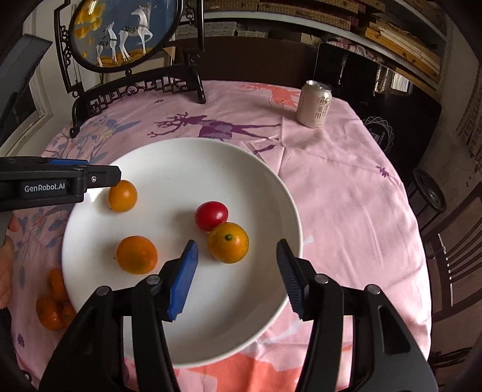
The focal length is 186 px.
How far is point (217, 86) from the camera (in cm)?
48.1
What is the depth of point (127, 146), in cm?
27.4
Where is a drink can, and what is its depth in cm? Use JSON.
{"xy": [314, 104], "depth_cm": 30.3}
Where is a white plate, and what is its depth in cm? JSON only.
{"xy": [180, 168], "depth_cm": 23.3}
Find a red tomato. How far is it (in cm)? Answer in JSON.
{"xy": [210, 215], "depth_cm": 17.0}
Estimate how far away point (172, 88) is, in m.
0.412
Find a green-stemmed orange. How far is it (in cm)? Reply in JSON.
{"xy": [228, 243], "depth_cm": 14.3}
